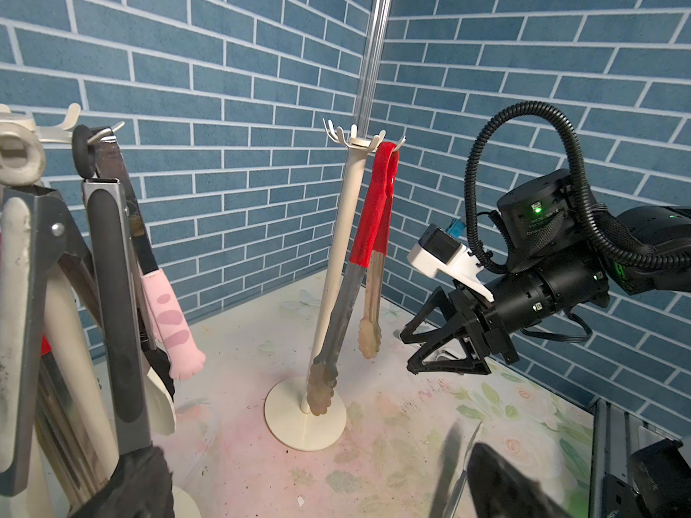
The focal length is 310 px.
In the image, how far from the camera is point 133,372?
0.502 ft

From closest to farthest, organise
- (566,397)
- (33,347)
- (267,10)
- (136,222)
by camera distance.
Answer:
(33,347), (136,222), (267,10), (566,397)

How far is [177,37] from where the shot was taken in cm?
46.0

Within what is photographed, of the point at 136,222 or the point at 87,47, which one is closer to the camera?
the point at 136,222

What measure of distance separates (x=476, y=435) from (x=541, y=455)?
110mm

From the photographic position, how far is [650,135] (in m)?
0.586

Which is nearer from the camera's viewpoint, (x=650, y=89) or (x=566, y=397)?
(x=650, y=89)

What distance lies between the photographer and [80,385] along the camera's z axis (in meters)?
0.168

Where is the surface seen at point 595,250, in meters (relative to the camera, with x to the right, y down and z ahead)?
(0.222, -0.006, 0.299)

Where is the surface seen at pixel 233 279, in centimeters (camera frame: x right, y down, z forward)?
(-28.1, 5.1, 72.7)

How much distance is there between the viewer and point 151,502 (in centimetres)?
7.4

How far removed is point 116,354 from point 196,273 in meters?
0.530

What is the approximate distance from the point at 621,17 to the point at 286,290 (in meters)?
0.793

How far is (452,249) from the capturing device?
309 millimetres

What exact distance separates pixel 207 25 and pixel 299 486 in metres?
0.669

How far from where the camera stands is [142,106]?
0.452 m

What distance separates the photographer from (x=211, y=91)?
52.9 cm

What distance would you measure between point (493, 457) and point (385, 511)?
1.367ft

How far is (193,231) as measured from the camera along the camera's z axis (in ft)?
1.948

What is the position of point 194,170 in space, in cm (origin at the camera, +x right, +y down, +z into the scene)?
(-28.4, -15.3, 55.3)

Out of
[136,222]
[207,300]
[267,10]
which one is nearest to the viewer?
[136,222]

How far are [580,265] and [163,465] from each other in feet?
1.180

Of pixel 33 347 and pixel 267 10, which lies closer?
pixel 33 347
